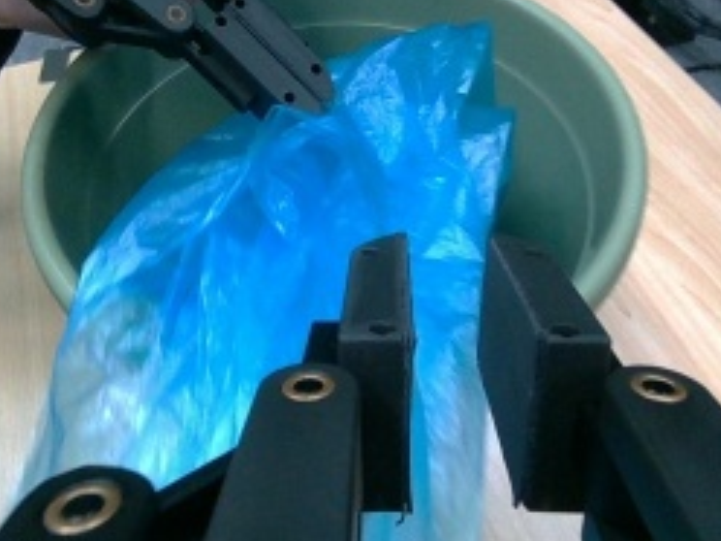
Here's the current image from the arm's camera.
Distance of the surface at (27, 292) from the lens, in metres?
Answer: 0.42m.
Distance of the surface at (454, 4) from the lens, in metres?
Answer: 0.28m.
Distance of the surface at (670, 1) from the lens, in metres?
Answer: 1.47m.
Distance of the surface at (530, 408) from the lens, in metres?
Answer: 0.08m.
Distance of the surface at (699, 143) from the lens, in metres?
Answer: 0.49m.
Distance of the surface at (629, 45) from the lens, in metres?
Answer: 0.56m.
